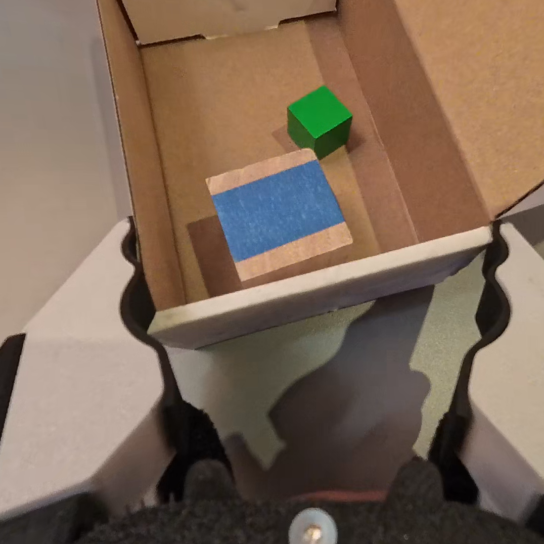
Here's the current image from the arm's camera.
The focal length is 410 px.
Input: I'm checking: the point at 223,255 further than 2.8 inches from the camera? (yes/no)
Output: Yes
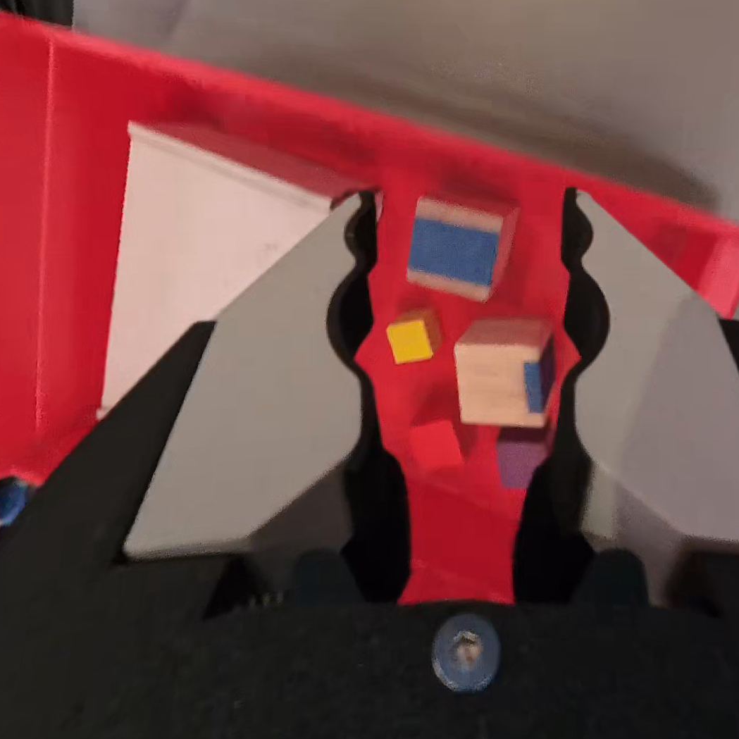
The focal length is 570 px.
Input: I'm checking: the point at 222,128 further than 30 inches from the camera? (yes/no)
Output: No
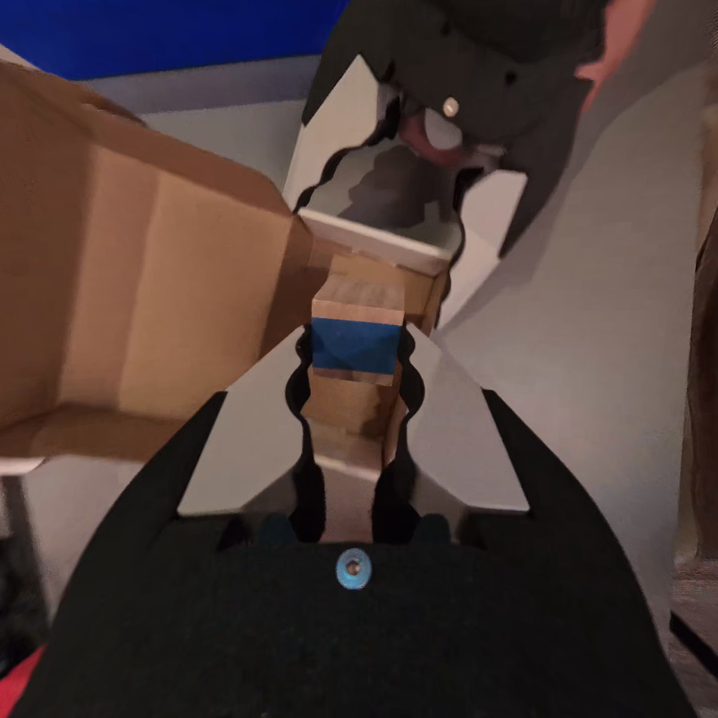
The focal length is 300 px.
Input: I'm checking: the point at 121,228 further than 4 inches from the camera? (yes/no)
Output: Yes
